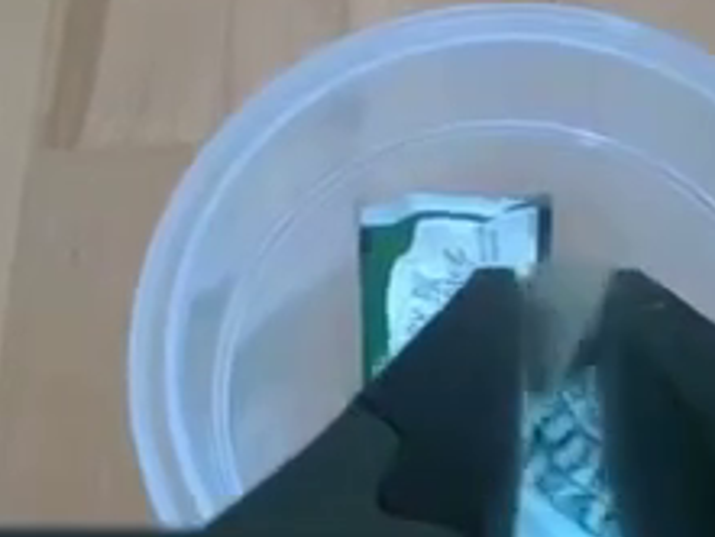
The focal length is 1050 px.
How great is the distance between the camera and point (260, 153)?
0.16 metres

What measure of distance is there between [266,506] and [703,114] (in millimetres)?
118

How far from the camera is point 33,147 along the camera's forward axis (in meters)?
0.26

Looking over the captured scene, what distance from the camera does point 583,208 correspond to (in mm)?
194

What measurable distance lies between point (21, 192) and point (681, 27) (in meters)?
0.17

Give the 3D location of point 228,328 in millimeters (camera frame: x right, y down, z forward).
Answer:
(-19, 8, 158)

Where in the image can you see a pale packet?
(564, 438)

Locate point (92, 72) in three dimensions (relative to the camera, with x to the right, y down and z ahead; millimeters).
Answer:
(-67, -50, 269)

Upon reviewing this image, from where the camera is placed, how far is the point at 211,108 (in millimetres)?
261

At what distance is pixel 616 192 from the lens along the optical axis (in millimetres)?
187

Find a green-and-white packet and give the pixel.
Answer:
(451,263)

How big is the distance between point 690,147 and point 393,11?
121 mm

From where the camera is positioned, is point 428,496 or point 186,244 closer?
point 428,496

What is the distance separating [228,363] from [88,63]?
0.14 m

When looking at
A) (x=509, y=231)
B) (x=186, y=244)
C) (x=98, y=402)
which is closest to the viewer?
(x=186, y=244)

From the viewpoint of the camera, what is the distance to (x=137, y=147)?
0.26 metres

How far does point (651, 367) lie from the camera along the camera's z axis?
87 millimetres

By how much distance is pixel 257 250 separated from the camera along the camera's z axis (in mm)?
166

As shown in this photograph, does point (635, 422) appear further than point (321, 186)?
No
